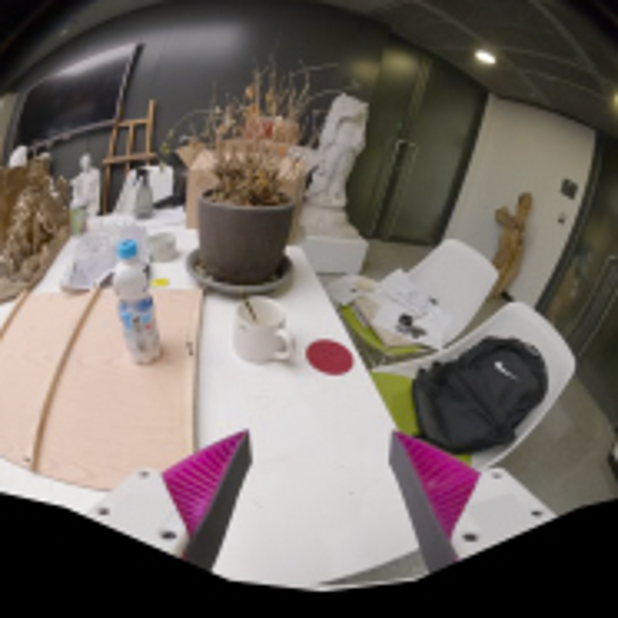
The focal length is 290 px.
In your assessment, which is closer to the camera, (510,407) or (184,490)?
(184,490)

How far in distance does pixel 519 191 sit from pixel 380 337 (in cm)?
318.9

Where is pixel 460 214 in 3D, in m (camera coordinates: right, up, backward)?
(2.146, 1.402, -3.617)

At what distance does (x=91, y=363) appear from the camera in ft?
1.30

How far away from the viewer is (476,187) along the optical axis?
325.7 cm

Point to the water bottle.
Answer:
(137, 304)

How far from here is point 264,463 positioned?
34.1 centimetres

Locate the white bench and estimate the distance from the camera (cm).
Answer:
[300, 456], 36.0 cm

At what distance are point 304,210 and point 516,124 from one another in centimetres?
309.8

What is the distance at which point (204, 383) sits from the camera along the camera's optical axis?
43.0 cm

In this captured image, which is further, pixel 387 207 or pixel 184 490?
pixel 387 207

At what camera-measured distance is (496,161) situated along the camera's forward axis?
2.83 metres

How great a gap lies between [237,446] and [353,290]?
1239mm

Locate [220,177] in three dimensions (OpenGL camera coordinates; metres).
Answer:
(-0.202, 0.300, -0.593)

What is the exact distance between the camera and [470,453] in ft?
2.39

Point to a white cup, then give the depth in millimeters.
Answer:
(260,330), 453 millimeters

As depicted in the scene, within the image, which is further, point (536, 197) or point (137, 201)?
point (536, 197)

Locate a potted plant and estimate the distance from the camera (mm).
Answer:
(244, 197), 583 mm

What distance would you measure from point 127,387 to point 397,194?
3.53 m

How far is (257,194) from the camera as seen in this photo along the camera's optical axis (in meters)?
0.58

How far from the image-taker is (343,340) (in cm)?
58.7
